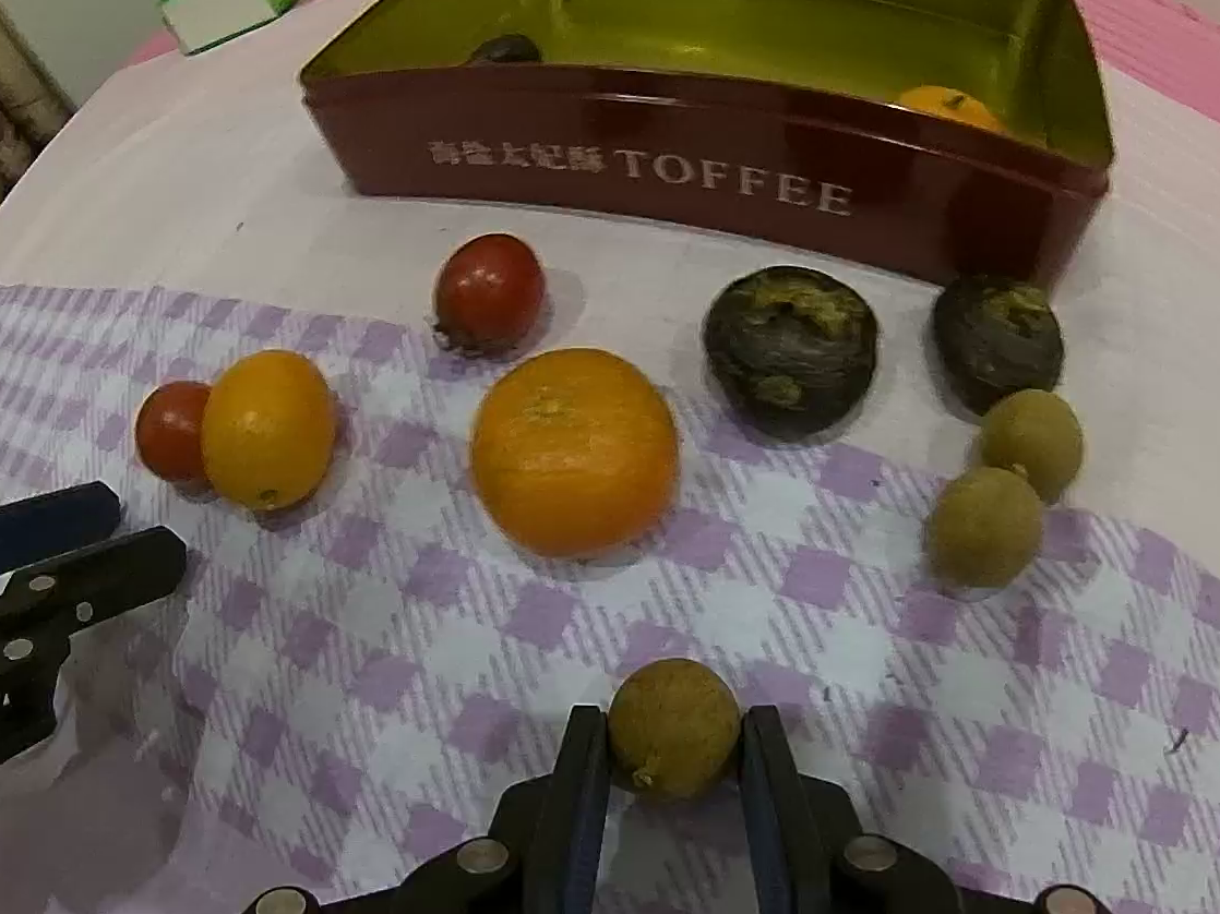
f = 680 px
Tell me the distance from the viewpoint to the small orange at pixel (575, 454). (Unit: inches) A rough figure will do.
Roughly 5 inches.
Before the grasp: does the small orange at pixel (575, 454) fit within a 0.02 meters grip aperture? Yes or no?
No.
